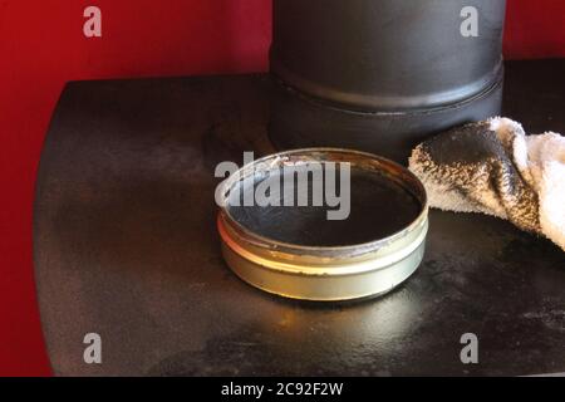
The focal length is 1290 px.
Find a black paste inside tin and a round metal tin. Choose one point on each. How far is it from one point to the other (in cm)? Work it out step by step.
Black paste inside tin: pixel (313, 221), depth ~ 64.0 cm
Round metal tin: pixel (315, 259), depth ~ 59.5 cm
Difference in the image plane ~ 1.7 cm
Depth difference = 64.0 - 59.5 = 4.5 cm
Distance = sqrt(difference in the image plane**2 + depth difference**2) = sqrt(1.7**2 + 4.5**2) = 4.8 cm
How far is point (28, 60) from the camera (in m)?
0.83
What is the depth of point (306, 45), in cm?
68.9
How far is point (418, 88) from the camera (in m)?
0.68
